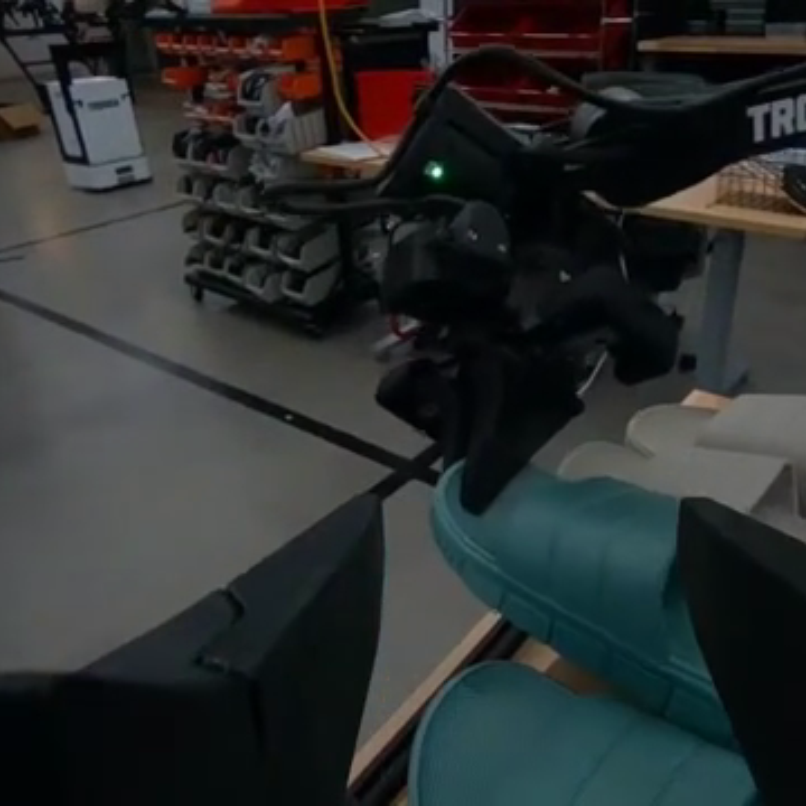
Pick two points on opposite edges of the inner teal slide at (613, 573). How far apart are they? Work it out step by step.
Real size ≈ 7.9 cm
Endpoints: (562, 653), (663, 497)
Apparent size = √((663 - 562)² + (653 - 497)²) = 186 px
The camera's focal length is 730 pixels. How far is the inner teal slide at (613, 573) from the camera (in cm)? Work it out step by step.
Depth = focal length × real size / apparent size = 730 × 7.9 / 186 = 31.0 cm
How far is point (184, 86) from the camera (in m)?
3.02
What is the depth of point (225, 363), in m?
2.88
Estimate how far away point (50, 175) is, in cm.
536.9
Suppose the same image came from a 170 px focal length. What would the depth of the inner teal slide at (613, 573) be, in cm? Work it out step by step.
Depth = focal length × real size / apparent size = 170 × 7.9 / 186 = 7.2 cm
